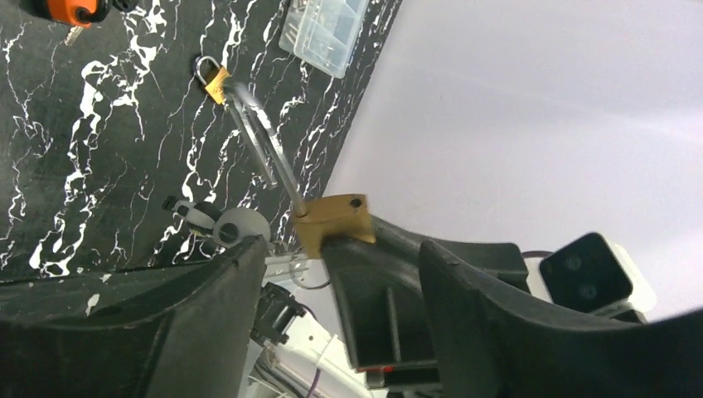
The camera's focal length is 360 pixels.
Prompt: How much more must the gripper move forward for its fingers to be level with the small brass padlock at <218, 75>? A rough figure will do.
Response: 12 inches.

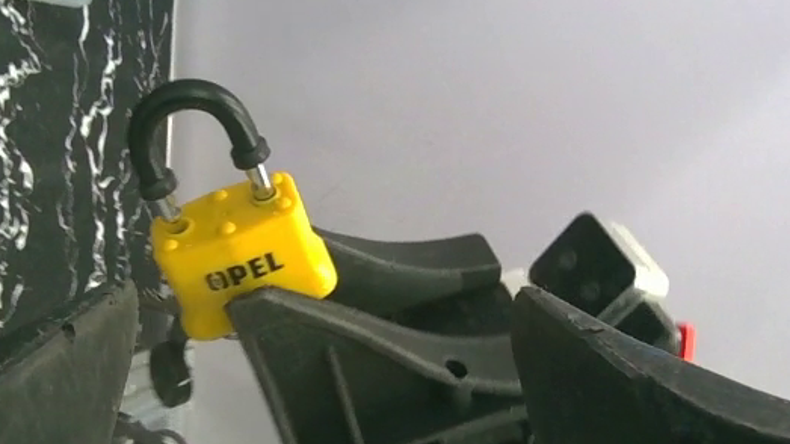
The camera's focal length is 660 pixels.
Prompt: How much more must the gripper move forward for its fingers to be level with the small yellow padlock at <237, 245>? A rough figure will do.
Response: 1 inch.

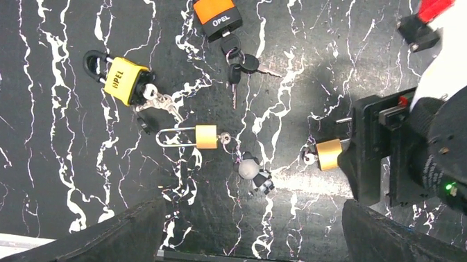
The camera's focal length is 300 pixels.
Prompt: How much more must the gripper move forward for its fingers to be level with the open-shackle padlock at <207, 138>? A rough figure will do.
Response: 7 inches.

